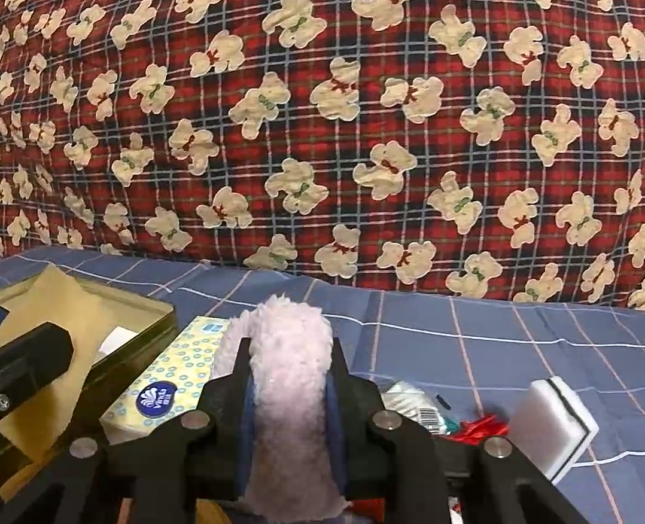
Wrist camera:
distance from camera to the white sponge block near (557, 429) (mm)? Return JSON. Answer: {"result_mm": 163}
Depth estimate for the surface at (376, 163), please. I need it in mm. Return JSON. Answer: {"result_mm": 426}
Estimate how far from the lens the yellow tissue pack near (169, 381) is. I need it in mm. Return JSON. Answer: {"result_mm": 188}
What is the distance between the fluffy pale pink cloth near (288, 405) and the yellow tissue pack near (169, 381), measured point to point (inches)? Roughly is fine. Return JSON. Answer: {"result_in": 5}
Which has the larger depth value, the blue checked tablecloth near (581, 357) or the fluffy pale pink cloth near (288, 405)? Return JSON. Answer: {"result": "blue checked tablecloth"}
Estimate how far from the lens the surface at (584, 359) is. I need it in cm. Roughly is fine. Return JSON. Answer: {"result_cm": 31}
